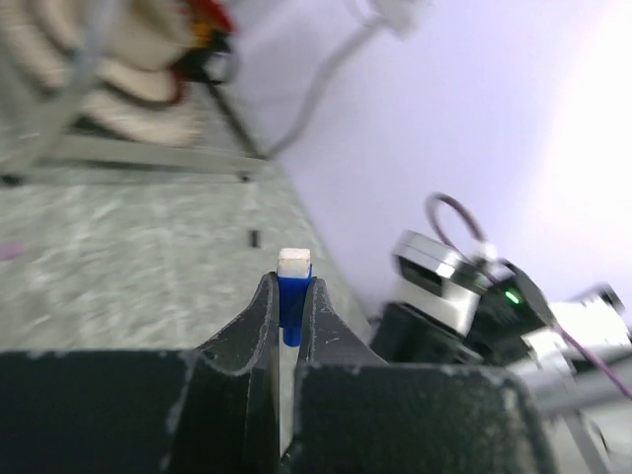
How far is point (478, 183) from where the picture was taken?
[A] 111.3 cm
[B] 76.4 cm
[B]
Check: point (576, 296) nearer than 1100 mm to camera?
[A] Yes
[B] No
[A]
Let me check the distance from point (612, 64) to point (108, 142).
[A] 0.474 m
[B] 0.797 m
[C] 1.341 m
[B]
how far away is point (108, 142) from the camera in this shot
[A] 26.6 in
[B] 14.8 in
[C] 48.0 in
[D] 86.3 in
[B]
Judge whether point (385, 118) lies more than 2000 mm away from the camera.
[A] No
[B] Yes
[A]
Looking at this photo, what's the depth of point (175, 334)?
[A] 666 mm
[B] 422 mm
[B]
